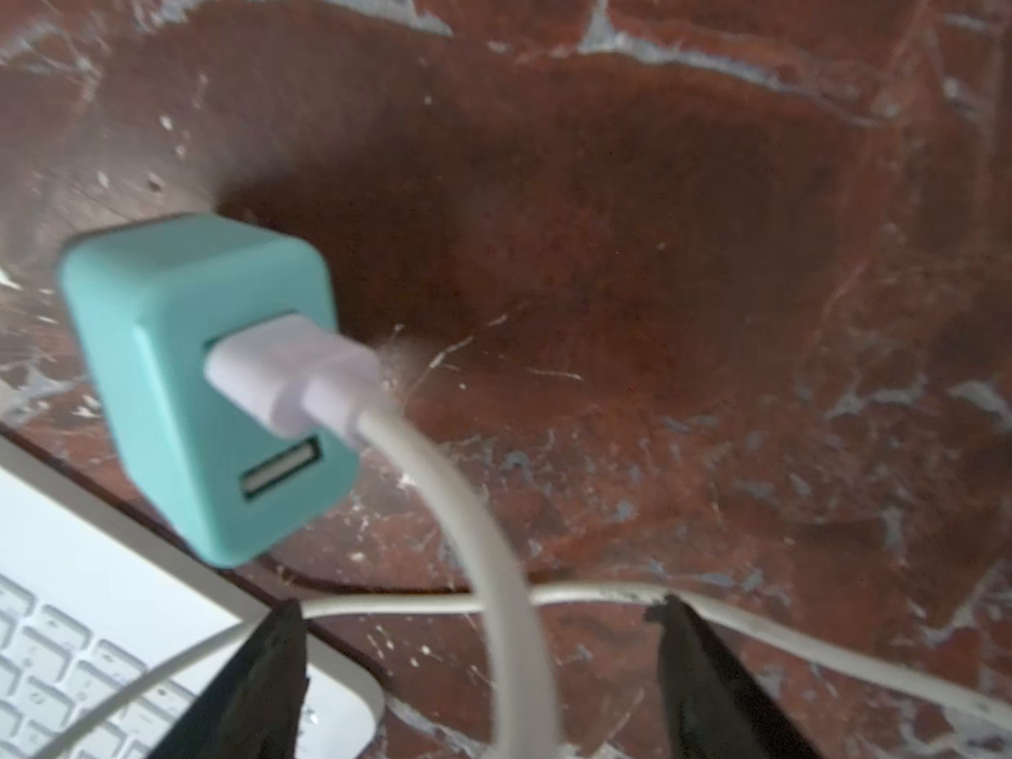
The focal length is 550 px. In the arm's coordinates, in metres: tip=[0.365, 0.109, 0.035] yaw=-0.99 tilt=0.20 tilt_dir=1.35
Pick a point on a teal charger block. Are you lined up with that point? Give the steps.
Teal charger block: pixel (172, 282)
Where the gripper would land: (499, 513)
Offset right in the picture ≈ -0.039 m
Offset up in the picture ≈ 0.059 m
Picture right, in the arm's axes = (cos(yaw), sin(yaw)) = (cos(-0.99), sin(-0.99)) = (0.549, -0.836)
Picture up, in the arm's axes = (-sin(yaw), cos(yaw)) = (0.836, 0.549)
Move = offset right × picture right + offset up × picture up = -0.039 × (0.549, -0.836) + 0.059 × (0.836, 0.549) = (0.028, 0.065) m
Target = tip + move = (0.365, 0.109) + (0.028, 0.065) = (0.393, 0.174) m
Distance to move = √(0.028² + 0.065²) = 0.071 m
Lined up (within 0.02 m)? 0.071 ≥ 0.02, so no
